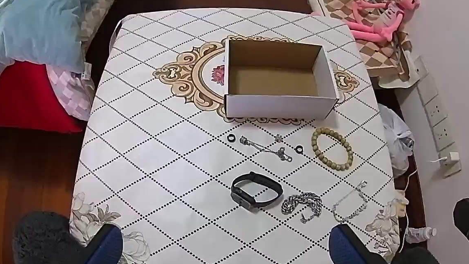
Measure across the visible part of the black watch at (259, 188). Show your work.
Actual span ≈ 7.6 cm
Edges: (230, 195), (279, 184)
Apparent span = √((279 - 230)² + (195 - 184)²) = 50 px
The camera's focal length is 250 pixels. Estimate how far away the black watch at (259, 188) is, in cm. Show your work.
Distance = focal length × actual span / apparent span = 250 × 7.6 / 50 = 38.0 cm
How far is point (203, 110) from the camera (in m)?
0.441
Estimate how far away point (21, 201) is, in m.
0.795
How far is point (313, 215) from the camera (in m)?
0.370
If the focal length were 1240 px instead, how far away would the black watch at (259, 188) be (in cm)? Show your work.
Distance = focal length × actual span / apparent span = 1240 × 7.6 / 50 = 188.5 cm
